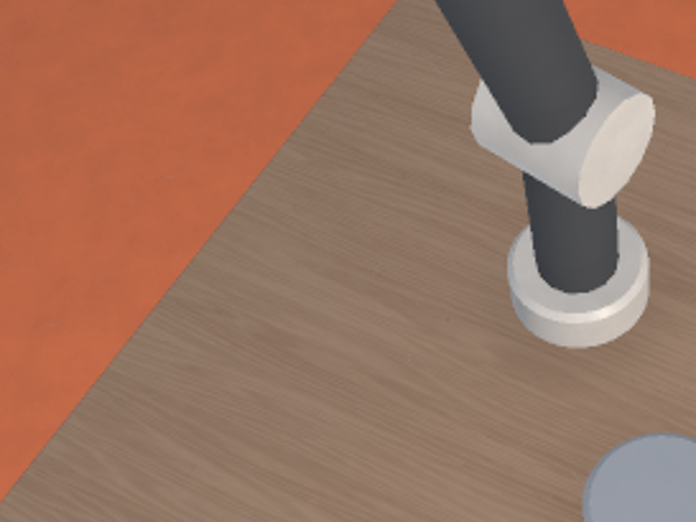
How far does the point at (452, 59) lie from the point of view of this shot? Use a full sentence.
From the viewpoint of this photo, the point at (452, 59) is 36.6 inches away.
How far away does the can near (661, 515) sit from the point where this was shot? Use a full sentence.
The can near (661, 515) has a depth from the camera of 26.4 inches.
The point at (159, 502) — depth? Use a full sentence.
The distance from the camera to the point at (159, 502) comes out to 30.6 inches.
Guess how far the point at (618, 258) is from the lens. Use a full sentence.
The point at (618, 258) has a depth from the camera of 30.2 inches.
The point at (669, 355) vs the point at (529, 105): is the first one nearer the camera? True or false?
false
